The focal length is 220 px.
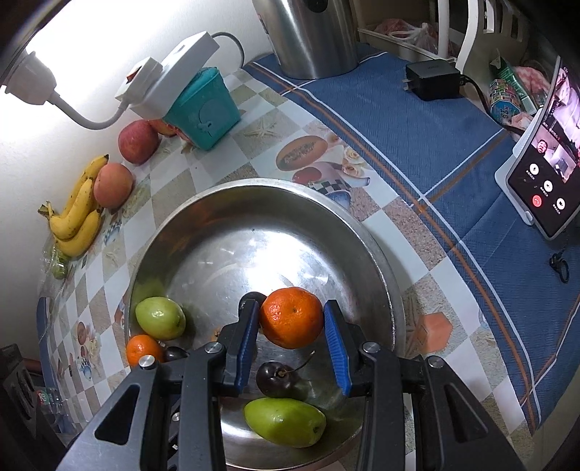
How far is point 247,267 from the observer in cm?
18.4

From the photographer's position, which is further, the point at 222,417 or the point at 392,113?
the point at 392,113

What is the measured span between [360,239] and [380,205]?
0.180 ft

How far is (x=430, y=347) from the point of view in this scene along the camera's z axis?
124mm

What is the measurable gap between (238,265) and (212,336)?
0.068 metres

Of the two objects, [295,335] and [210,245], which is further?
[210,245]

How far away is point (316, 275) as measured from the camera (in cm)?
16.5

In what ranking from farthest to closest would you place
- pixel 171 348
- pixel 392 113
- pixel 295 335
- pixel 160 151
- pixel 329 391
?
1. pixel 160 151
2. pixel 392 113
3. pixel 171 348
4. pixel 329 391
5. pixel 295 335

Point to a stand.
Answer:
(511, 186)

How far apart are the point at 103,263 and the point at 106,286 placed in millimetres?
42

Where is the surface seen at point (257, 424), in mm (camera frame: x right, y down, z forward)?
(-21, 117, 114)

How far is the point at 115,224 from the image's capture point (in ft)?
0.885

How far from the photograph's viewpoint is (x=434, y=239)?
0.146 m

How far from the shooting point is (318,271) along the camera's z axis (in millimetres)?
166

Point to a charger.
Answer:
[431,80]

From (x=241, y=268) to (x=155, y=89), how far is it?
0.193m

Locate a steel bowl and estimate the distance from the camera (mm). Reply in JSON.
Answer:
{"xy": [377, 254], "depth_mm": 126}

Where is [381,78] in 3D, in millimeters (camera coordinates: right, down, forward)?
(126, -232, 216)

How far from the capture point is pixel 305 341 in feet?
0.382

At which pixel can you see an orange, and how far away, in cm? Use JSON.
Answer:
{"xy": [292, 321], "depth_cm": 11.4}

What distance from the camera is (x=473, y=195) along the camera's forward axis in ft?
0.473
